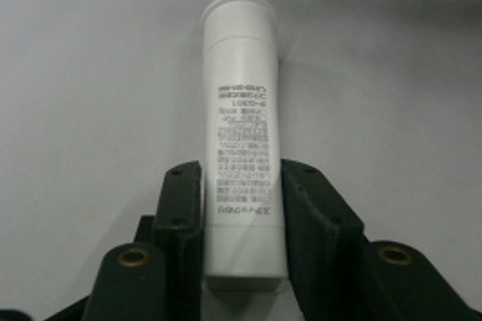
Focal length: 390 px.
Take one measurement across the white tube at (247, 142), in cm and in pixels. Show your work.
Real span ≈ 1.6 cm
Edges: (209, 142), (279, 142)
Apparent span = 279 - 209 = 70 px
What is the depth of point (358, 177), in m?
0.12
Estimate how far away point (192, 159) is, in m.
0.12
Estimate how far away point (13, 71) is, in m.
0.15
